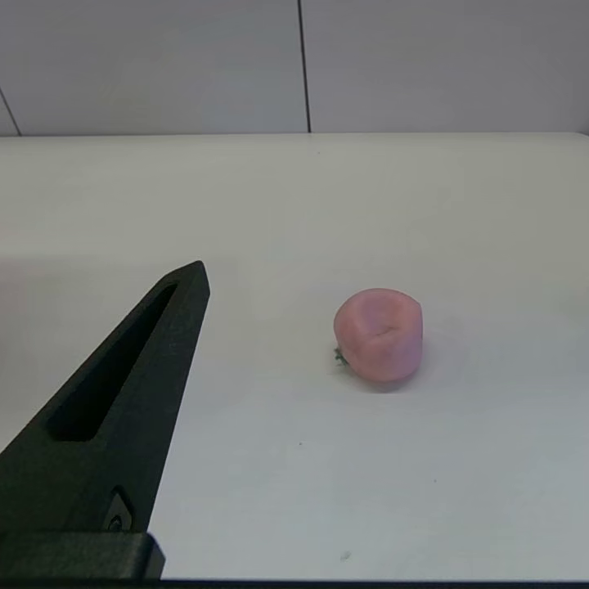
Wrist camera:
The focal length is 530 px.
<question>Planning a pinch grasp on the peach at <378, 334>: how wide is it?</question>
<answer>about 5.8 centimeters</answer>
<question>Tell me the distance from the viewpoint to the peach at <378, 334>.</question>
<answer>about 34.5 centimeters</answer>
